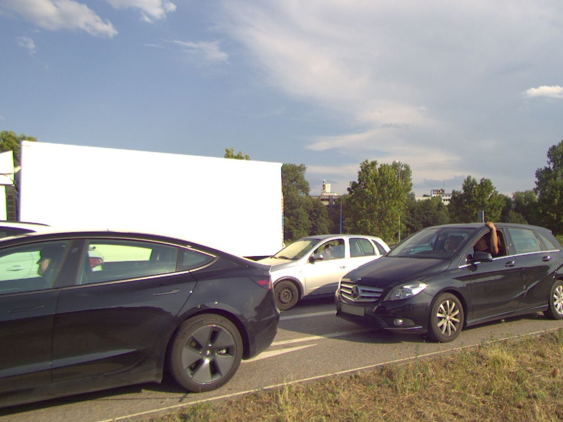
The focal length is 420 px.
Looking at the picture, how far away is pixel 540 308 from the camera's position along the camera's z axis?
6487 mm

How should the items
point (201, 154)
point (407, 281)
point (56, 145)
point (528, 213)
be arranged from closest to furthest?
point (407, 281) < point (56, 145) < point (201, 154) < point (528, 213)

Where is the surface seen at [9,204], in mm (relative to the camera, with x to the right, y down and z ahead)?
(-5751, -132, 9388)

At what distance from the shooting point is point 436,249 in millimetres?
7196

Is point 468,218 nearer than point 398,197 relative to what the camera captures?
No

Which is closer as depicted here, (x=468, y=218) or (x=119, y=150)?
(x=119, y=150)

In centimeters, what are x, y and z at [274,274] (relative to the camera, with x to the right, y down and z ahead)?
(-6, 61, 413)

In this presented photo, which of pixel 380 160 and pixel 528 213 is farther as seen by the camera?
pixel 528 213

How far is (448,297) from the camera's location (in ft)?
17.2

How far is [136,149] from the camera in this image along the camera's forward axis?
10.3 metres

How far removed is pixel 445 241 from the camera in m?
6.99

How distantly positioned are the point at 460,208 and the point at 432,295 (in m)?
45.3

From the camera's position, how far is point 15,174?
917 cm

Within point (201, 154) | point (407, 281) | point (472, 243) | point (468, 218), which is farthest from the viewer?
point (468, 218)

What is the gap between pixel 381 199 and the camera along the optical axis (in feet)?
130

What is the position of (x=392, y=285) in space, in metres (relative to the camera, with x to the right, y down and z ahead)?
(1.46, 0.93, 5.34)

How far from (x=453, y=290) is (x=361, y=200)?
128 feet

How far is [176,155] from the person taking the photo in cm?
1065

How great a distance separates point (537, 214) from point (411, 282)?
5859 cm

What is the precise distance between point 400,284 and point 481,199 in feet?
149

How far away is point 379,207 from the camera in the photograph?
4207 centimetres

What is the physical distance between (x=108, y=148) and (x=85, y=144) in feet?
1.56

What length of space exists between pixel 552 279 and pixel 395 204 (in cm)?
3481
